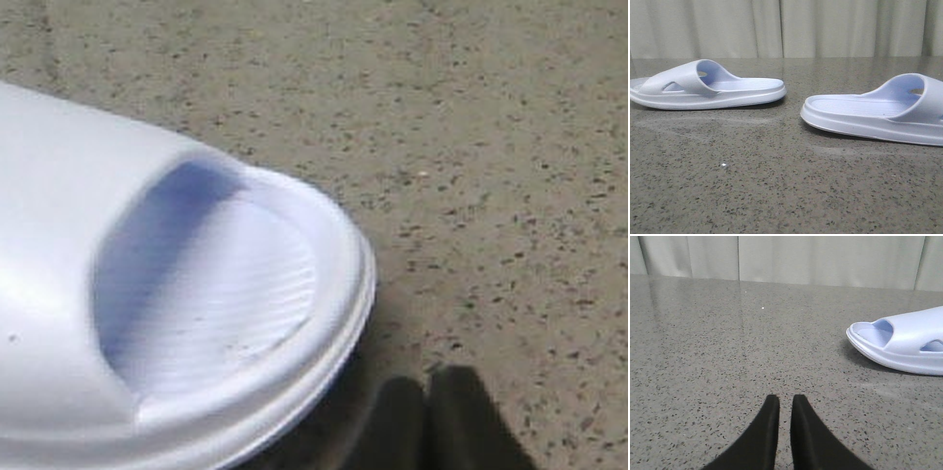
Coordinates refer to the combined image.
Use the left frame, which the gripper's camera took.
**Is the robot's tool lined up with the slipper at (x=20, y=284), allowing 3.4 centimeters of error? Yes or no?**
no

**How far forward is the slipper at (x=20, y=284), measured from the fingertips along where the gripper points in centimetres?**
~4.9 centimeters

